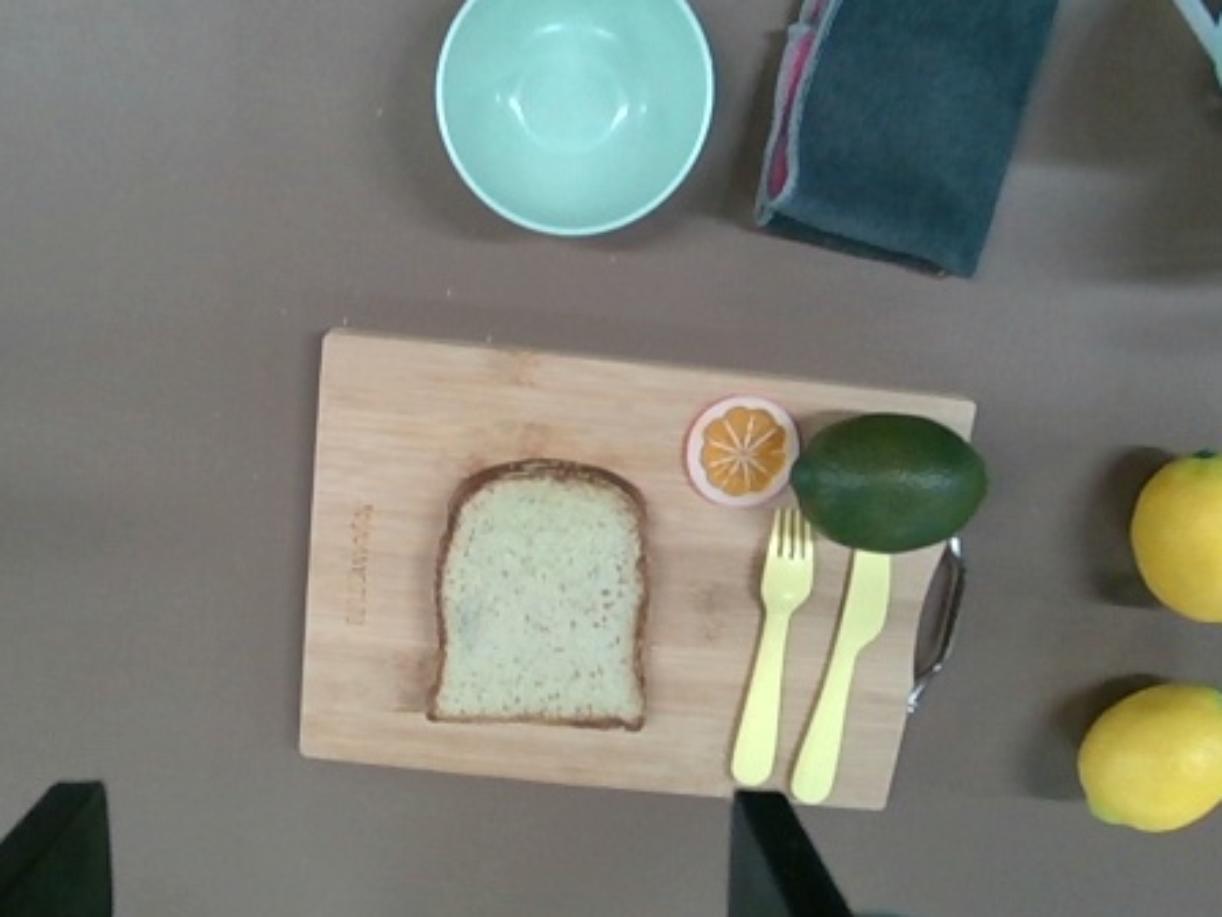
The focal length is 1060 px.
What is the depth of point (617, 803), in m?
0.60
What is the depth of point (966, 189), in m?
0.49
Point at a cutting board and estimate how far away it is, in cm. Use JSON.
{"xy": [418, 413], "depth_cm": 53.1}
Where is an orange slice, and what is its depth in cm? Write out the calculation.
Location: (740, 459)
Edges: (741, 397), (741, 506)
Size in pixels = 506 - 397 = 109 px
Actual size ≈ 5.6 cm
Depth = focal length × actual size / size in pixels = 1060 × 5.6 / 109 = 54.5 cm
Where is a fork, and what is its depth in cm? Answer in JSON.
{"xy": [786, 574], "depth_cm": 53.9}
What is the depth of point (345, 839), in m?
0.61
